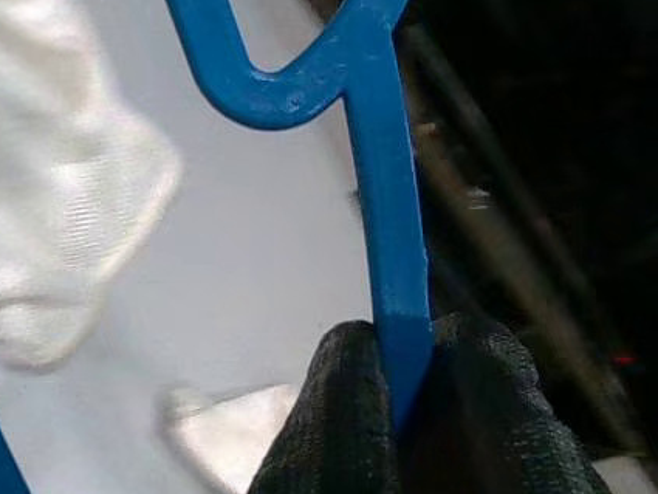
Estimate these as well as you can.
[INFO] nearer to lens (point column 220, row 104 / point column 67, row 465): Point column 220, row 104.
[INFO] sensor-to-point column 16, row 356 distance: 23 centimeters.
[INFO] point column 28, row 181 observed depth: 25 centimeters.
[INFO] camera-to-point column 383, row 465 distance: 6 centimeters.
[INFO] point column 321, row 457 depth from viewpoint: 6 centimeters.
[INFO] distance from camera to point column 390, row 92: 8 centimeters.
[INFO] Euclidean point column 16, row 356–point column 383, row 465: 21 centimeters.
